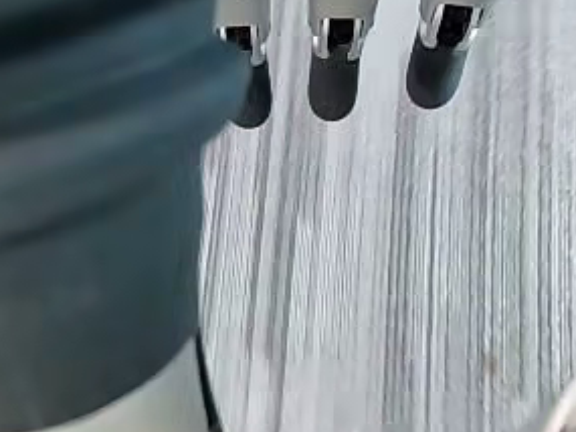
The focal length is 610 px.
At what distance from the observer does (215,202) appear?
0.647 metres

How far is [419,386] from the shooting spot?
0.548 metres

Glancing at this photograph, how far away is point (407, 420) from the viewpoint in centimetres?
54.9

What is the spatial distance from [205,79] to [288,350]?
55.2 cm

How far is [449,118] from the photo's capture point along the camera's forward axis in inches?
22.29

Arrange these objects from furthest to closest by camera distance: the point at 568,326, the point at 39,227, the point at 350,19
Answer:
1. the point at 568,326
2. the point at 350,19
3. the point at 39,227

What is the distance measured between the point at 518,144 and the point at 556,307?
143mm

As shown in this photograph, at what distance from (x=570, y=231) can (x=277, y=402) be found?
1.003ft

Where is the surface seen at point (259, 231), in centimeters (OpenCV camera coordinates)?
(-2.8, 1.5, 62.1)

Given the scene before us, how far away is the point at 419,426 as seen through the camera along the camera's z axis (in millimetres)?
545

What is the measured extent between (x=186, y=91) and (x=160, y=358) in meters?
0.029

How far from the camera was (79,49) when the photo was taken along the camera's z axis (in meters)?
0.051

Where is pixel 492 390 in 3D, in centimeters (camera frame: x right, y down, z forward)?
(17.2, 14.6, 53.0)

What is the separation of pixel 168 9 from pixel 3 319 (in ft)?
0.106

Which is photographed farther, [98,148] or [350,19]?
[350,19]

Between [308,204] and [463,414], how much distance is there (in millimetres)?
230

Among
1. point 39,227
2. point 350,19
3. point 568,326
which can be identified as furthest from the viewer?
point 568,326

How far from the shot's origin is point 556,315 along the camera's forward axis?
1.732 feet

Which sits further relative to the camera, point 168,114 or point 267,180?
point 267,180

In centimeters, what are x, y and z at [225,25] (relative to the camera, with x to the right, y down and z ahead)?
(-1.5, -4.6, 14.4)

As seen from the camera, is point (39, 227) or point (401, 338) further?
point (401, 338)

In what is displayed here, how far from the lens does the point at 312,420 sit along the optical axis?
0.579 m

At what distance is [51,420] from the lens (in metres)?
0.063
